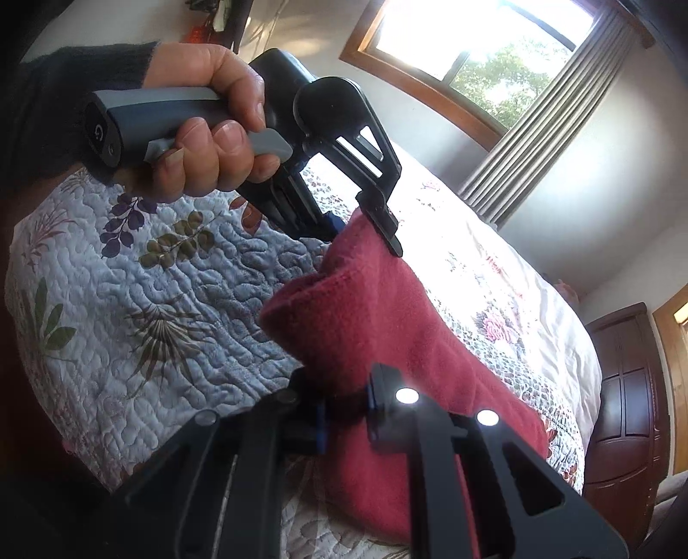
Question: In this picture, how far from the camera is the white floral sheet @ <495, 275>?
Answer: Approx. 86.5 cm.

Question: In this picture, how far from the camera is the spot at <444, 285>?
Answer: Approx. 73.5 cm.

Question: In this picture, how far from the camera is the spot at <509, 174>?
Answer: Approx. 128.2 cm.

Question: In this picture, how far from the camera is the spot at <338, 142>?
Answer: Approx. 15.9 cm.

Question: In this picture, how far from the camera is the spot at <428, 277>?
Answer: Approx. 72.8 cm.

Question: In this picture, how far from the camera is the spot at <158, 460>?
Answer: Approx. 4.0 cm.

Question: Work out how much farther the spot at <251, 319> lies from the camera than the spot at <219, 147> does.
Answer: Approx. 16.8 cm.

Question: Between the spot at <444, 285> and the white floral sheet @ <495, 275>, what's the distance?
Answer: Approx. 29.3 cm.

